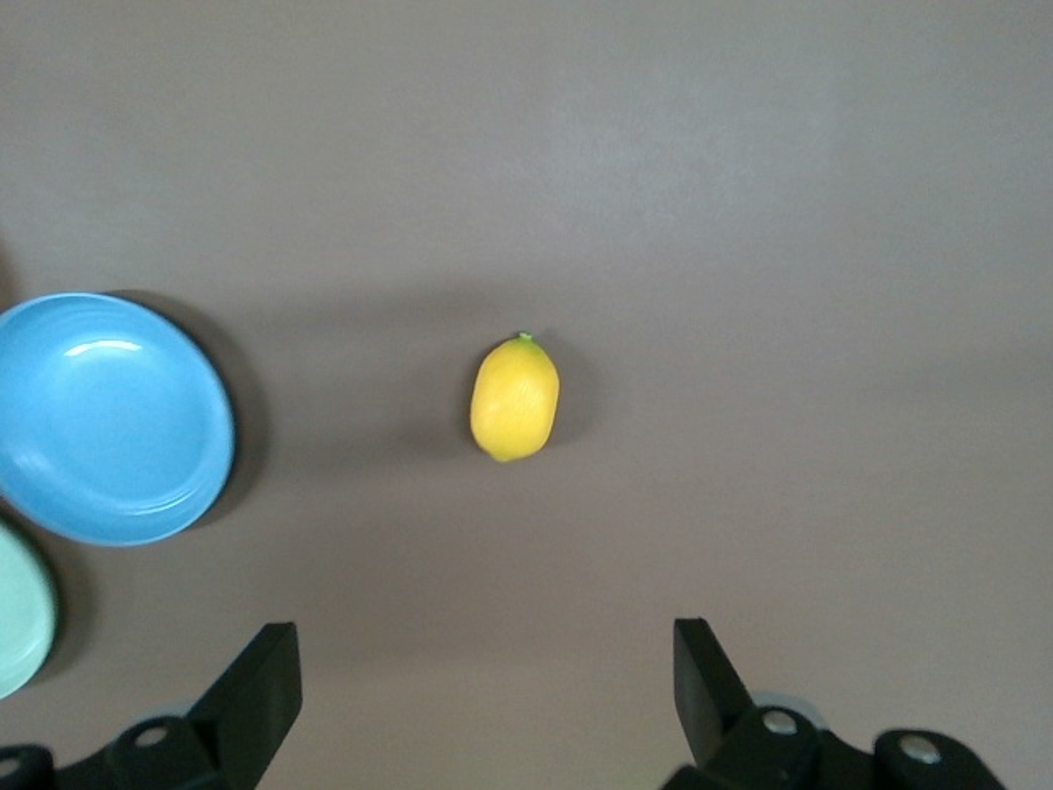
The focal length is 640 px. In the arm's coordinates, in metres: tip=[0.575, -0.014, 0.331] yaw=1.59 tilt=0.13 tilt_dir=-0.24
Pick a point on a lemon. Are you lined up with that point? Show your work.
Lemon: at (517, 400)
Spot straight below the gripper: (523, 385)
Error right in the image ≈ -0.004 m
Error up in the image ≈ -0.011 m
Image right, in the arm's axes = (cos(yaw), sin(yaw)) = (cos(1.59), sin(1.59)) = (-0.019, 1.000)
Image up, in the arm's axes = (-sin(yaw), cos(yaw)) = (-1.000, -0.019)
Move = error right · image right + error up · image up = -0.004 · (-0.019, 1.000) + (-0.011) · (-1.000, -0.019) = (0.011, -0.004) m
New position = tip + move = (0.575, -0.014) + (0.011, -0.004) = (0.586, -0.018) m
Distance to move = √(0.011² + (-0.004)²) = 0.012 m
Lined up (within 0.02 m)? 0.012 < 0.02, so yes
